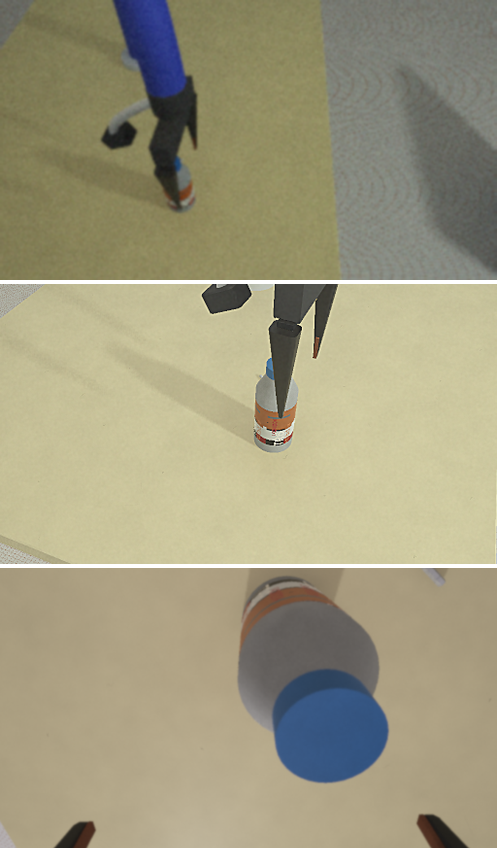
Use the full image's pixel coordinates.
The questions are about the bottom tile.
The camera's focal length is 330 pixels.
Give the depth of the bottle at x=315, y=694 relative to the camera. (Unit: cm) Around 8.2 centimetres.
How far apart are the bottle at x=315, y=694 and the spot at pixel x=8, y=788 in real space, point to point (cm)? Roughly 28.9 centimetres.
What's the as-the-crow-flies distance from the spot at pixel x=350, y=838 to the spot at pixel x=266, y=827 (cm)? That's roughly 7.7 centimetres.
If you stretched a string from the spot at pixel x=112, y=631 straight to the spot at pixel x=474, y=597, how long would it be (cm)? About 22.1 centimetres apart.
